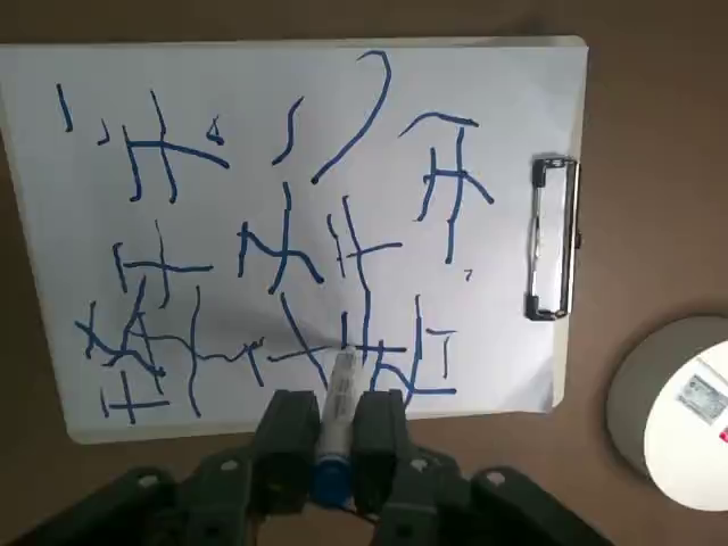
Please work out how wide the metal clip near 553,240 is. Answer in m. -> 0.031
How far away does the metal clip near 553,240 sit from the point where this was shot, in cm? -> 25.7
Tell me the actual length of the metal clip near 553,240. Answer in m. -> 0.097
